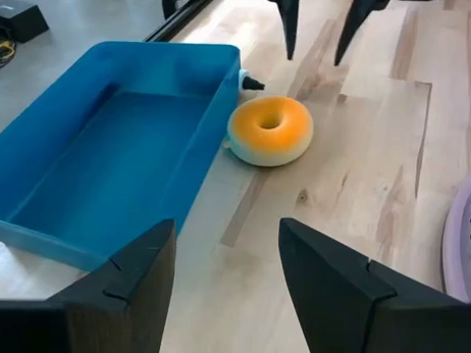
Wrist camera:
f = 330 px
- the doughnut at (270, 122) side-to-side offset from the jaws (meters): 0.058 right
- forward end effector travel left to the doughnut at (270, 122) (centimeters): 22.2
